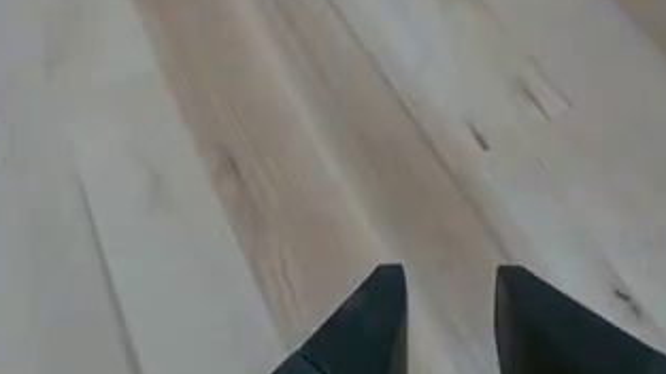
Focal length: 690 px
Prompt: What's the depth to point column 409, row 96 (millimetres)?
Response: The z-distance from the camera to point column 409, row 96 is 265 millimetres.

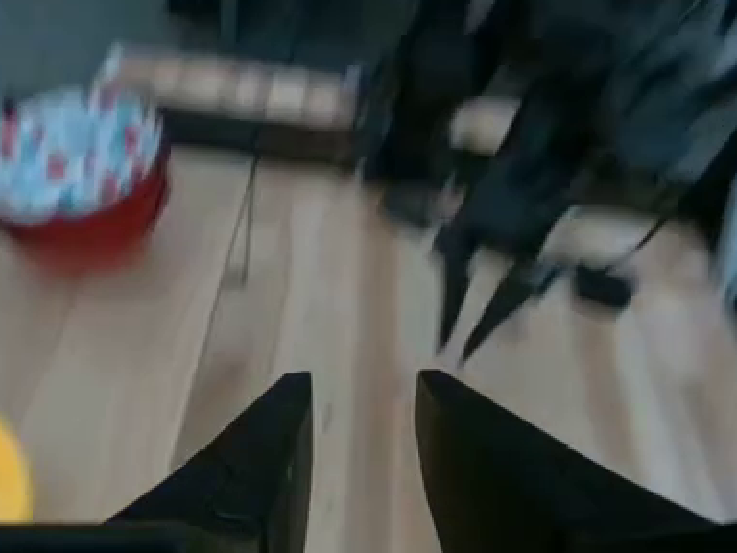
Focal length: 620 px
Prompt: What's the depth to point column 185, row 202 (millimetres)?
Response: The z-distance from the camera to point column 185, row 202 is 461 millimetres.

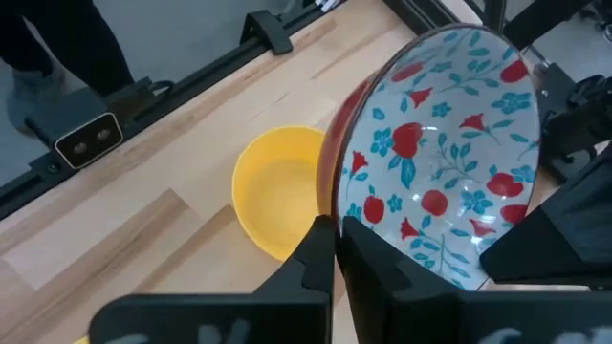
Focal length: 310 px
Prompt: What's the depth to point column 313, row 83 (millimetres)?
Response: The z-distance from the camera to point column 313, row 83 is 357 millimetres.

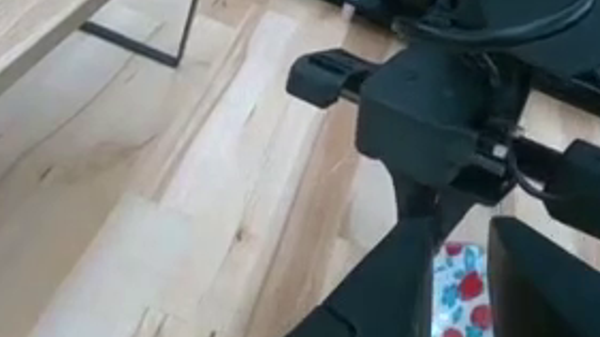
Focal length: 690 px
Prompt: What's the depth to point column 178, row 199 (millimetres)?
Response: The z-distance from the camera to point column 178, row 199 is 446 millimetres.

